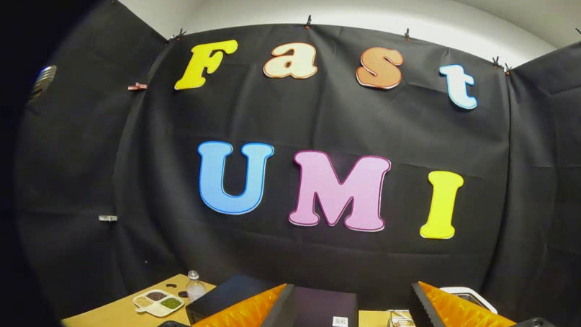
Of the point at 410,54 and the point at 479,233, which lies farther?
the point at 410,54

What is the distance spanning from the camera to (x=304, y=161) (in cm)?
88.2

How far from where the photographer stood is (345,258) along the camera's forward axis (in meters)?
0.79

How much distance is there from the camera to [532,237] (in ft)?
1.75

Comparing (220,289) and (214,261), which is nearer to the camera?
(220,289)

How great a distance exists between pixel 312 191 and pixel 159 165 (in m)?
0.73

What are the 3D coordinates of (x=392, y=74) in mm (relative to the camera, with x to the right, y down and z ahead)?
(406, -457, 888)

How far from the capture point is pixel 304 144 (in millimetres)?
899

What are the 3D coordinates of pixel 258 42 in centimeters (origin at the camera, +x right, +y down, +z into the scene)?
(-20.5, -68.9, 103.7)

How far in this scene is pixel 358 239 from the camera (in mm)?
792

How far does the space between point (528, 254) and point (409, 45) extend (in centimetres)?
126.0

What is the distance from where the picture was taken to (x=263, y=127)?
942mm

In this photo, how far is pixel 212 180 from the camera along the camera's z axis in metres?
0.94

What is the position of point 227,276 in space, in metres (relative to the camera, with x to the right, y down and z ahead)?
(-0.296, 0.518, 0.858)

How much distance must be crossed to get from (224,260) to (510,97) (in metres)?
1.63

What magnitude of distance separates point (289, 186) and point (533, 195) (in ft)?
3.45

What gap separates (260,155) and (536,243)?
48.49 inches

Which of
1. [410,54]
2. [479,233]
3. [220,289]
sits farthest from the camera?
[410,54]

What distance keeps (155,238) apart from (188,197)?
0.945 feet

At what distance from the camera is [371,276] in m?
0.75

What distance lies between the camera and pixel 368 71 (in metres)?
0.91

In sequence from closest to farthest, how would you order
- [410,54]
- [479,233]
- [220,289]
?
1. [220,289]
2. [479,233]
3. [410,54]

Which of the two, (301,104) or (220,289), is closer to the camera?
(220,289)
